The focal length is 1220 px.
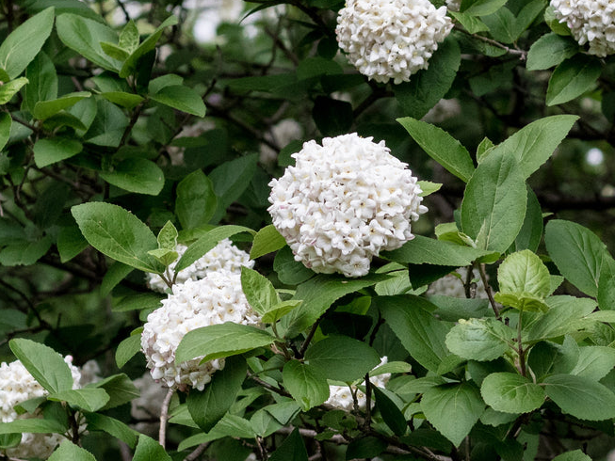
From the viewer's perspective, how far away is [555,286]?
1.76m

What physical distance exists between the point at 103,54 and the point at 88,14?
0.44 meters

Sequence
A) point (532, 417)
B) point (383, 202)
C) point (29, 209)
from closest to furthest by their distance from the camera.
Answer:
1. point (383, 202)
2. point (532, 417)
3. point (29, 209)

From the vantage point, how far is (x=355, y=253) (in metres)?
1.71

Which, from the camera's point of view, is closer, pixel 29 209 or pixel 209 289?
pixel 209 289

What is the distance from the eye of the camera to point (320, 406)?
6.70 ft

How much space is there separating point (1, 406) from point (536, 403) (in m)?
1.10

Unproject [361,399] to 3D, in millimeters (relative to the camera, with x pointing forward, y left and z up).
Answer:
(2125, -93, -292)

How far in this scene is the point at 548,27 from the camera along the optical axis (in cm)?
247

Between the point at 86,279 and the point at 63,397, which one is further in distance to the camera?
the point at 86,279

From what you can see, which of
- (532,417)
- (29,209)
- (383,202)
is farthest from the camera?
(29,209)

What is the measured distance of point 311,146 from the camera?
5.87ft

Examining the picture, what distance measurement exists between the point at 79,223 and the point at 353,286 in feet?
1.83

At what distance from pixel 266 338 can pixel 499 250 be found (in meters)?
0.37

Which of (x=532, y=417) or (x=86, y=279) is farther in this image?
(x=86, y=279)

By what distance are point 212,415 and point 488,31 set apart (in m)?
0.98

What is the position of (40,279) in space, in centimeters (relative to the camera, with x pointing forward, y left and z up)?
(437, 95, -18)

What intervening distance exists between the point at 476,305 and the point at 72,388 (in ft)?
2.41

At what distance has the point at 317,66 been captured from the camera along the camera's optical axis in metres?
2.53

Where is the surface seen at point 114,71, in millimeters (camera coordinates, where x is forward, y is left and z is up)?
(2397, 380, 313)

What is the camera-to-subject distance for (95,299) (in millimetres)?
5300

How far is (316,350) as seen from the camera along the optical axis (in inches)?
69.8

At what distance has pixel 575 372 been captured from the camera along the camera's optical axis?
5.78 ft
